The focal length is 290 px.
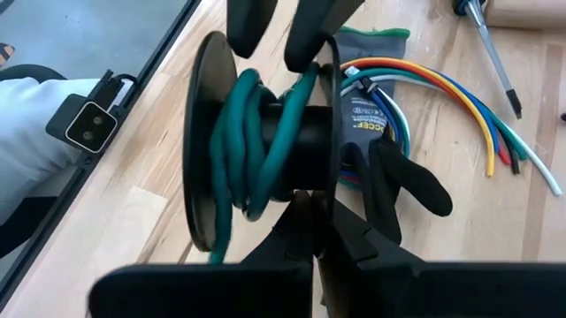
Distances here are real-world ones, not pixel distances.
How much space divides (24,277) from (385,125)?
371 millimetres

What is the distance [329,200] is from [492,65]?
0.319 meters

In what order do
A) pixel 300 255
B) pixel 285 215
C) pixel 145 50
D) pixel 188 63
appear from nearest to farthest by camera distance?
pixel 300 255, pixel 285 215, pixel 188 63, pixel 145 50

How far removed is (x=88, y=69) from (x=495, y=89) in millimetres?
1642

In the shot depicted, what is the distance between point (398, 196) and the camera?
260 millimetres

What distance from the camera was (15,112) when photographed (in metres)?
0.336

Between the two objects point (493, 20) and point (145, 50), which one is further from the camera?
point (145, 50)

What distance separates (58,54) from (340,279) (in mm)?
1896

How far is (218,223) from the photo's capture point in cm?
9.8

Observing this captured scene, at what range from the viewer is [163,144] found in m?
0.307

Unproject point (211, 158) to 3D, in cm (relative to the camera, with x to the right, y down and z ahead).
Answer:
(-2.3, 0.0, 9.4)

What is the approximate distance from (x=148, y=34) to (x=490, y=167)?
5.196 ft

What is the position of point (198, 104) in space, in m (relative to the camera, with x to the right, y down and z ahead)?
(-0.026, -0.016, 0.088)

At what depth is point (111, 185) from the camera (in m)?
0.296

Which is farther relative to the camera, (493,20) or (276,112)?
(493,20)

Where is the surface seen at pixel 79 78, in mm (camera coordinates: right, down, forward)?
(-984, -384, 1380)

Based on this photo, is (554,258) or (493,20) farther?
(493,20)

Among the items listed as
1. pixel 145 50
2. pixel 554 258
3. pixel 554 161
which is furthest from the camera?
pixel 145 50

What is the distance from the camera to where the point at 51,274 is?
0.882ft

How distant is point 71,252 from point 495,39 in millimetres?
490

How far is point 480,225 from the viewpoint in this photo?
0.243 meters

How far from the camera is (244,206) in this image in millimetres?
100

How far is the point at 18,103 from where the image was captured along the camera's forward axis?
1.119 ft
